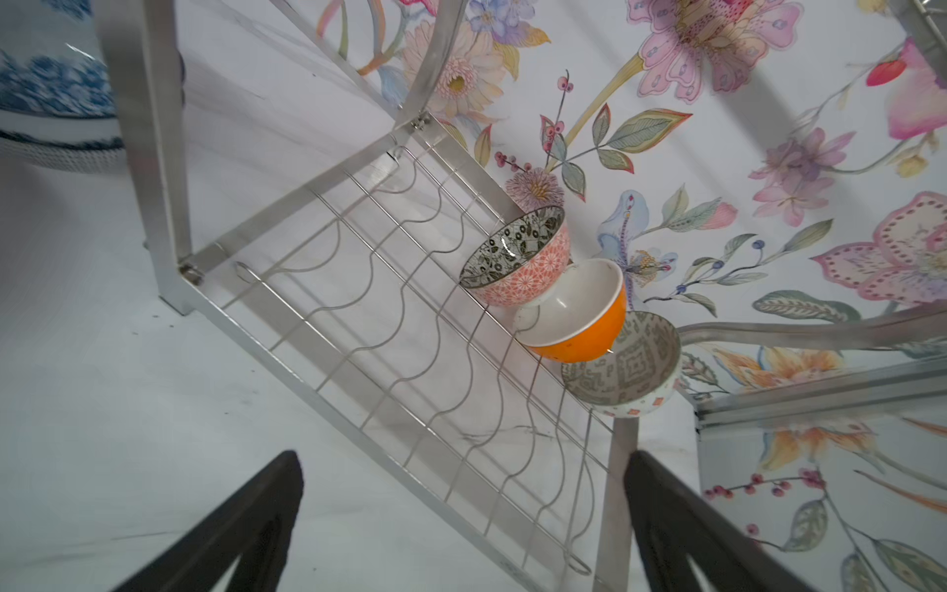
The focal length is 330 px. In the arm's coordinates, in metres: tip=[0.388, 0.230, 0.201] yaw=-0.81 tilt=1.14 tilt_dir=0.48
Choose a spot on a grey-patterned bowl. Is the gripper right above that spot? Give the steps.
Grey-patterned bowl: at (624, 363)
Spot straight below the gripper: (320, 501)
Gap right in the picture ~ 0.286 m
Gap up in the picture ~ 0.132 m
Picture right, in the arm's axes = (cos(yaw), sin(yaw)) = (cos(-0.81), sin(-0.81)) = (0.689, -0.724)
Picture up, in the arm's axes = (-sin(yaw), cos(yaw)) = (0.724, 0.689)
Move = gap right * picture right + gap up * picture up = 0.286 * (0.689, -0.724) + 0.132 * (0.724, 0.689) = (0.293, -0.116) m
New position = tip + move = (0.388, 0.230) + (0.293, -0.116) = (0.681, 0.114) m
Length of the move = sqrt(0.293**2 + (-0.116)**2) = 0.315 m
Lined up (within 0.02 m)? 0.315 >= 0.02, so no
